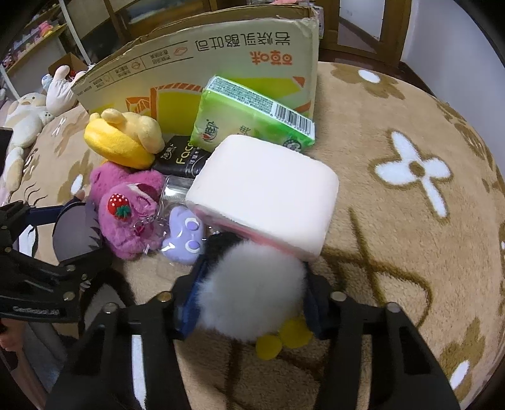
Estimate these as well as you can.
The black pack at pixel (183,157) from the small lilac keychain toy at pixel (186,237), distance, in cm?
That's roughly 6.6 centimetres.

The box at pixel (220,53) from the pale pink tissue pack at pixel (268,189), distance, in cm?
That's roughly 8.8 centimetres.

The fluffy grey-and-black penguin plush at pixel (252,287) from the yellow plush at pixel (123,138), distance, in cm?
That's roughly 13.5 centimetres.

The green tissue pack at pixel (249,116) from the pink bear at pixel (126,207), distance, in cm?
That's roughly 9.5 centimetres.

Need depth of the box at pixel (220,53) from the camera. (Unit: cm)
The depth is 8.8 centimetres.

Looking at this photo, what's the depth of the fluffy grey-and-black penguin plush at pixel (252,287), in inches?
3.4 inches from the camera.

